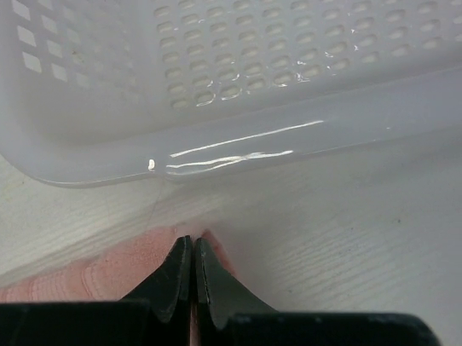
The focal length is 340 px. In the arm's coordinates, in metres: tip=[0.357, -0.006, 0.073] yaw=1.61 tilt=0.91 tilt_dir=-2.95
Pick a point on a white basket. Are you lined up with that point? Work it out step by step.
White basket: at (216, 158)
Spot straight below the gripper: (214, 236)
Gap right in the picture ≈ 0.016 m
Gap up in the picture ≈ 0.032 m
Picture right, in the arm's axes = (cos(yaw), sin(yaw)) = (cos(1.61), sin(1.61)) = (-0.039, 0.999)
Picture up, in the arm's axes = (-sin(yaw), cos(yaw)) = (-0.999, -0.039)
Move = gap right * picture right + gap up * picture up = 0.016 * (-0.039, 0.999) + 0.032 * (-0.999, -0.039) = (-0.033, 0.015) m
Goal = tip + move = (0.357, -0.006) + (-0.033, 0.015) = (0.324, 0.009) m
Length of the move = sqrt((-0.033)^2 + 0.015^2) = 0.036 m
Lined up (within 0.02 m)? 0.036 >= 0.02, so no
